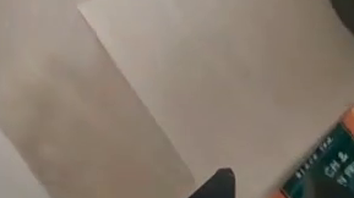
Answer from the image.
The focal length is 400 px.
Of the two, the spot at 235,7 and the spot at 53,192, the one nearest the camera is the spot at 53,192.
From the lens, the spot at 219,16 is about 17.3cm away.
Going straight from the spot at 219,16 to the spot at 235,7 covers 0.9cm.
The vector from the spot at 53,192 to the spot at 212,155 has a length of 6.1cm.
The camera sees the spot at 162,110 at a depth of 16.2cm.
